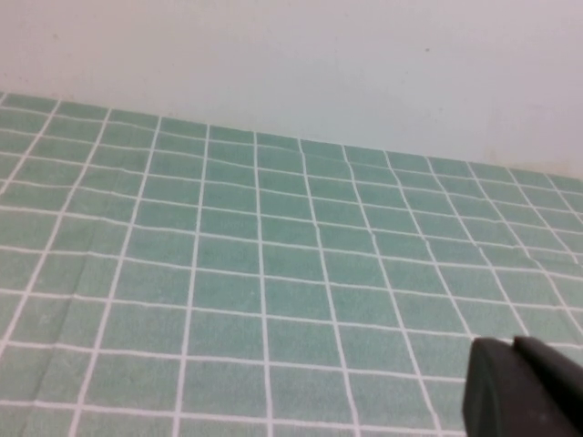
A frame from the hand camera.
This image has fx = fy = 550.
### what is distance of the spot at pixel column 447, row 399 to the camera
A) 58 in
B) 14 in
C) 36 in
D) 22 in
B

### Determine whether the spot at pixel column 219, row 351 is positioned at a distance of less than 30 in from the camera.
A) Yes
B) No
A

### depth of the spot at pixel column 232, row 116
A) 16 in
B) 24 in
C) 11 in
B

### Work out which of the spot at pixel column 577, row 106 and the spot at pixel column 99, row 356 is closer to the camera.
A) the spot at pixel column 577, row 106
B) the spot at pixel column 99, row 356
B

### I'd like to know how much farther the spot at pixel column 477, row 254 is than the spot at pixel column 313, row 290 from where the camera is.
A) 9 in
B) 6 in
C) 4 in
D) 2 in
C

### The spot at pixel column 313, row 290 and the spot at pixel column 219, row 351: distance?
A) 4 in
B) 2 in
A

